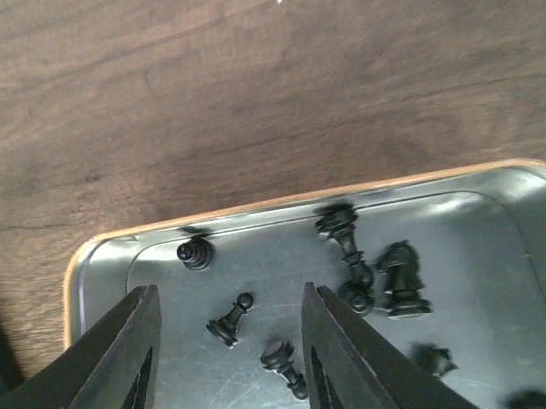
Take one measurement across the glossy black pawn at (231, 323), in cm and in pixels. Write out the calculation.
Actual size ≈ 2.2 cm
Opposite edges: (217, 338), (253, 301)
Apparent size = √((253 − 217)² + (338 − 301)²) = 52 px
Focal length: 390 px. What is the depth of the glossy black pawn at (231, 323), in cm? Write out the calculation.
Depth = focal length × actual size ÷ apparent size = 390 × 2.2 ÷ 52 = 16.5 cm
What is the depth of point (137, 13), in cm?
24.9
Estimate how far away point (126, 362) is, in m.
0.065
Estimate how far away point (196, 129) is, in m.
0.218
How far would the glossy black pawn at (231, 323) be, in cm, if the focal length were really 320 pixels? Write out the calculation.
Depth = focal length × actual size ÷ apparent size = 320 × 2.2 ÷ 52 = 13.5 cm
